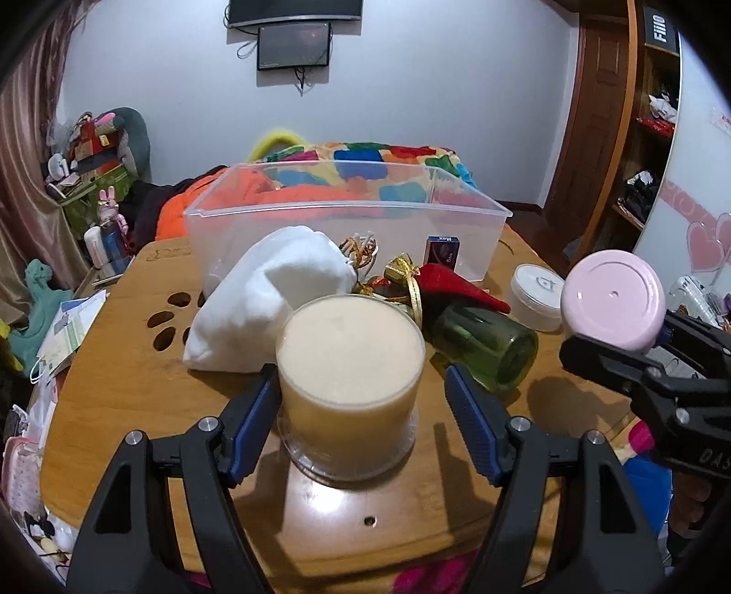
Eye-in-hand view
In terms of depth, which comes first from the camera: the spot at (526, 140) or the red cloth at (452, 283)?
The red cloth at (452, 283) sits closer.
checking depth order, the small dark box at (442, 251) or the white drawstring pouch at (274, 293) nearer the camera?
The white drawstring pouch is in front.
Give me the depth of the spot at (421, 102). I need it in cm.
Looks like 144.1 cm.
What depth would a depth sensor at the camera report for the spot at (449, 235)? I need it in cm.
Estimated at 21.4 cm.
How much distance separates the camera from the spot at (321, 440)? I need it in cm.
Depth: 9.5 cm.
